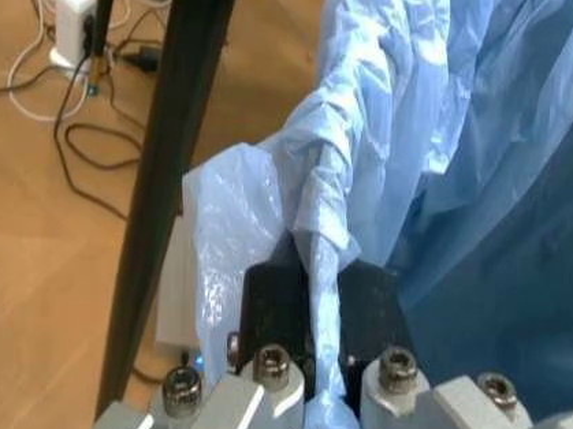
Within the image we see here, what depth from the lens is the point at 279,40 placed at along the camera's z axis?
64.21 inches

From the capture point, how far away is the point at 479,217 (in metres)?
0.18

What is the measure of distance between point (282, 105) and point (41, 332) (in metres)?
0.88

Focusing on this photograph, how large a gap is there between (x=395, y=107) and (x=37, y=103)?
114.0 cm

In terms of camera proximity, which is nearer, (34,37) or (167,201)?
(167,201)

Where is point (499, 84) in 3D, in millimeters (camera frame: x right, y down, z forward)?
(79, -36, 169)

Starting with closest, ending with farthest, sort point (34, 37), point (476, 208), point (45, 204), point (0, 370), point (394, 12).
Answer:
1. point (394, 12)
2. point (476, 208)
3. point (0, 370)
4. point (45, 204)
5. point (34, 37)

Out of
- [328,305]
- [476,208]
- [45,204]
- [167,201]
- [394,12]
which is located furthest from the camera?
[45,204]

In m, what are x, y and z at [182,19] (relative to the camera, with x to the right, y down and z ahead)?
(-0.079, -0.110, 0.341)

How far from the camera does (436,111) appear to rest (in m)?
0.15

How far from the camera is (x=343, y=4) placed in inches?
5.22

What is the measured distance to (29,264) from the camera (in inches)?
33.46

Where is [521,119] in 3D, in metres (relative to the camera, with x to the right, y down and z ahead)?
(0.087, -0.026, 0.168)

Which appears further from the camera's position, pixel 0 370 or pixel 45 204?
pixel 45 204

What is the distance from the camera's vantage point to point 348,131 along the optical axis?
0.391 feet

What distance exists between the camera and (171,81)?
0.36 m

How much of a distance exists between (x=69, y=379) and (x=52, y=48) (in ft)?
2.39

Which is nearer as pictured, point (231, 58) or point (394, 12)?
point (394, 12)

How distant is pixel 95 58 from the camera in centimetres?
109.3

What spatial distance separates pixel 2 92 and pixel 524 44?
117.8 centimetres

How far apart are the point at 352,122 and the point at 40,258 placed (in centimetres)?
90.7

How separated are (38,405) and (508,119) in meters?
0.80

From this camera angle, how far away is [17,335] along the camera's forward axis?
77.4 cm
